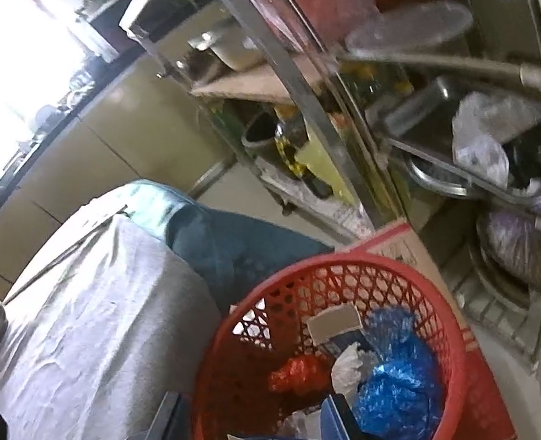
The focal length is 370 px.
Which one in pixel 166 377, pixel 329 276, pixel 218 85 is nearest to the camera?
pixel 166 377

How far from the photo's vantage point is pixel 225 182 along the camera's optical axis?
1.819 m

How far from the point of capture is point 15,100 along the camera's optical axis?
1781mm

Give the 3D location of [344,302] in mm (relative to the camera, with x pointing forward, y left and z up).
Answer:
(369, -76, -82)

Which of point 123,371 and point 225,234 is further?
point 225,234

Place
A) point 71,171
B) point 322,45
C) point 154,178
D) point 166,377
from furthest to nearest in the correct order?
point 154,178, point 71,171, point 322,45, point 166,377

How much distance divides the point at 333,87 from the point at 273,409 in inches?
17.29

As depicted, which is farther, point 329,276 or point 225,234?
point 225,234

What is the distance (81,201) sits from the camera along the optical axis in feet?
5.242

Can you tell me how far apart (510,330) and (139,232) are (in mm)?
712

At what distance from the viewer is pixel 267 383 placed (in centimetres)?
36.8

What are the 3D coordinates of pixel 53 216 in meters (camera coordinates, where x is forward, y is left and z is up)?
(1.560, 1.015, 0.060)

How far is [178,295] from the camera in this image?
35.0 centimetres

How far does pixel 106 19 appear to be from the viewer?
1490 mm

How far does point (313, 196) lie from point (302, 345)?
0.668 metres

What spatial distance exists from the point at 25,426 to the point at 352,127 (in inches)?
25.40

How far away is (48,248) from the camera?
79.4 centimetres

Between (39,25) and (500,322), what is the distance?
8.267 feet

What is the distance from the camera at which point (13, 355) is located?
527 mm

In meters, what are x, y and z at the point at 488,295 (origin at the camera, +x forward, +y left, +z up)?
(0.709, -0.481, -0.141)

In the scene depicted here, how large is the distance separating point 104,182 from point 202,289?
1462mm

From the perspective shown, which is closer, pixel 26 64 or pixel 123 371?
pixel 123 371

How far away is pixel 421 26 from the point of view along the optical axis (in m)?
0.396
